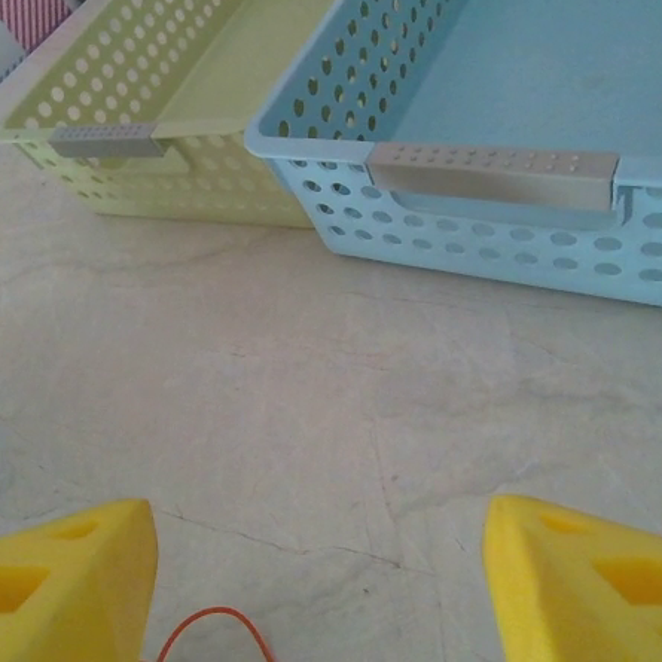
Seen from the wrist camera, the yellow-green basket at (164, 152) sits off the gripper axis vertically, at 0.5 in up.
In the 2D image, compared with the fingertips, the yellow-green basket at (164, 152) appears higher.
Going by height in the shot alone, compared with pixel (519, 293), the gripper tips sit lower.
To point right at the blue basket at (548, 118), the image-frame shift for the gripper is up.
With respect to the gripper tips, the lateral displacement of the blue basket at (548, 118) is 4.8 in to the right.
